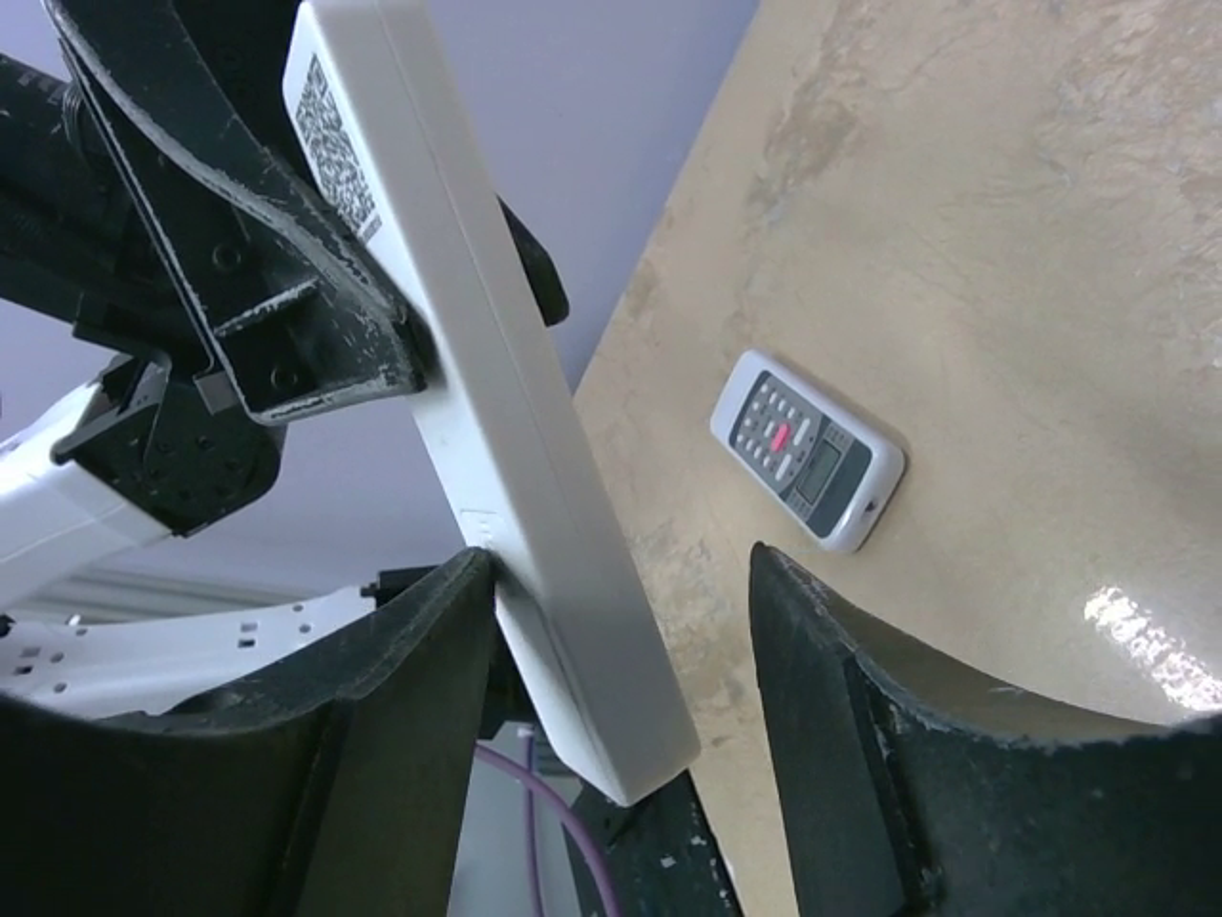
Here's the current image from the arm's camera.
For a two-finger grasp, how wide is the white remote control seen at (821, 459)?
0.052 metres
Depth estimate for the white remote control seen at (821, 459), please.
0.337 metres
